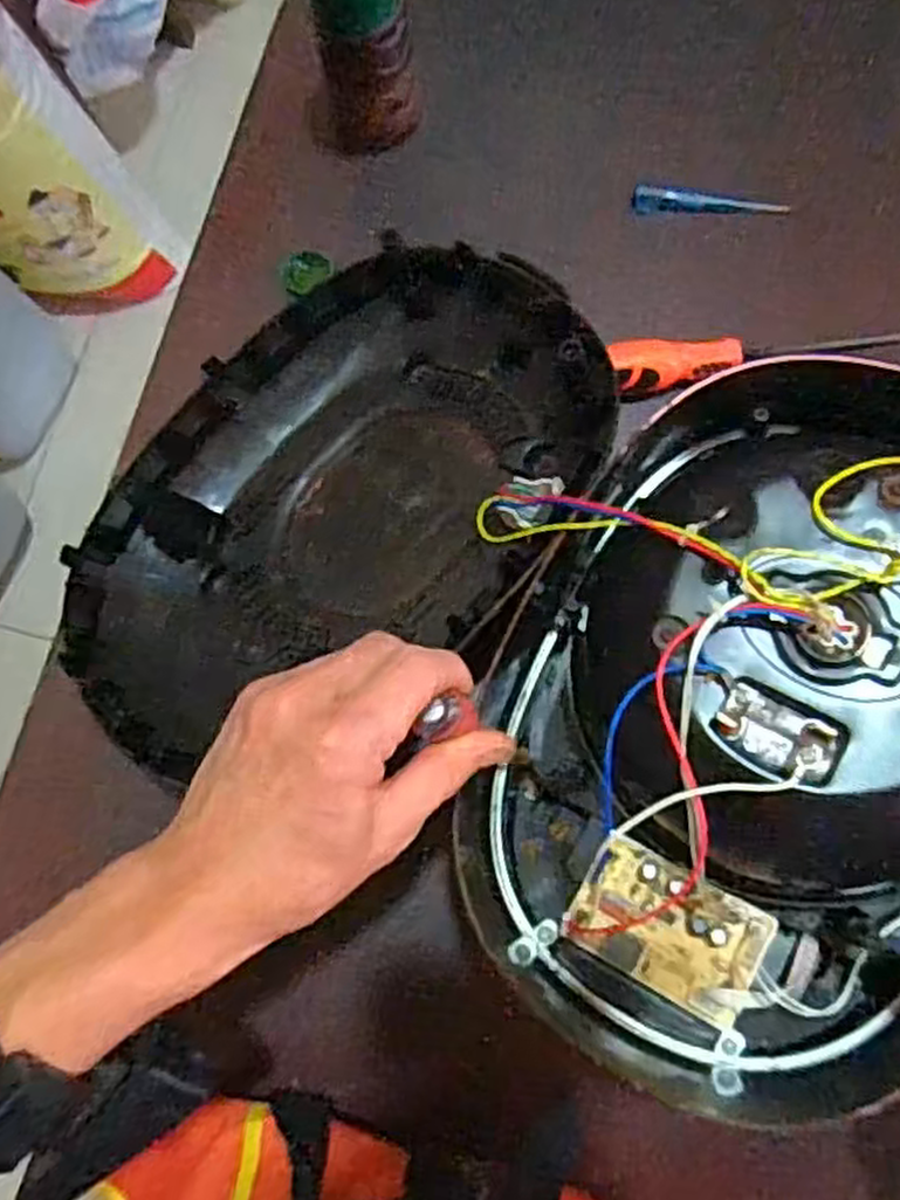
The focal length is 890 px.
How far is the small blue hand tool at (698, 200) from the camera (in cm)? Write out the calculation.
Edge pixels: (630, 204), (789, 206)
True size across the line of sight ≈ 11.2 cm
Size in the image = √((789 - 630)² + (206 - 204)²) = 159 px
Distance from the camera = focal length · true size / size in the image = 890 · 11.2 / 159 = 62.7 cm
